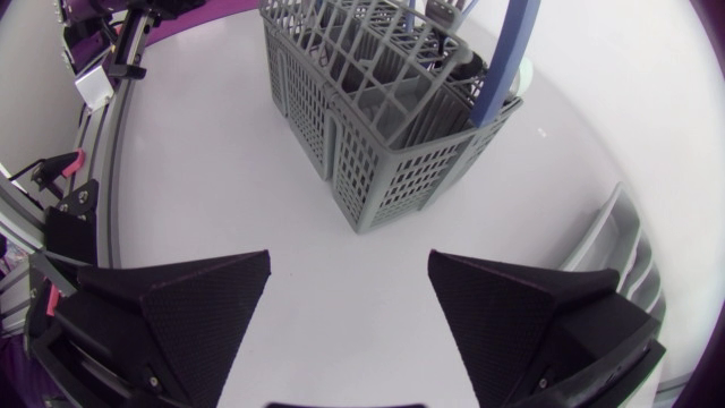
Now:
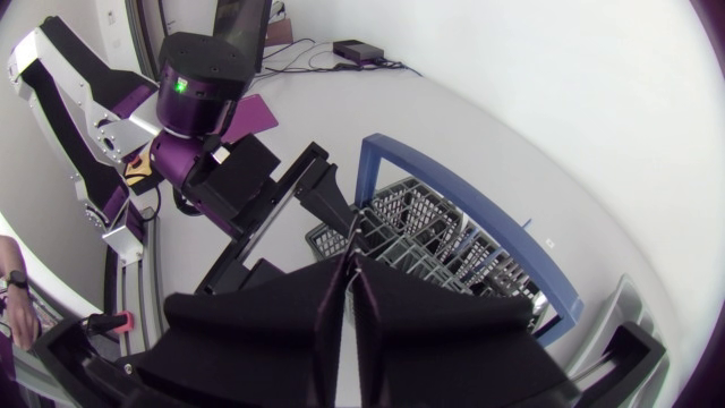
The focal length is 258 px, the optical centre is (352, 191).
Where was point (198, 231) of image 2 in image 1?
[173, 79]
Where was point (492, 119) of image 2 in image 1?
[485, 32]
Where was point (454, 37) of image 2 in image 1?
out of view
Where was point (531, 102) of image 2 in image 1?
hidden
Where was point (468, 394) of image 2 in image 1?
on the gripper
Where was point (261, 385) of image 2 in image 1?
on the gripper
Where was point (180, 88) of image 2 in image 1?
out of view
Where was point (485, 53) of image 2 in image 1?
out of view
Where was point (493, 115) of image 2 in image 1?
[487, 30]
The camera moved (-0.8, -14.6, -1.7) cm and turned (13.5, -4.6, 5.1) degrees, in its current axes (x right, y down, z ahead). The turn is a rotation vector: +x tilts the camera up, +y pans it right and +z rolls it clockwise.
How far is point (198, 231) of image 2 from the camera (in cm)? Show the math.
Match in image 1: (173, 79)
Lens distortion: too large to triangulate
Depth ≈ 38.9 cm
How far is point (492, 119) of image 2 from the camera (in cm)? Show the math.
Match in image 1: (485, 32)
Lens distortion: too large to triangulate
Depth ≈ 65.9 cm
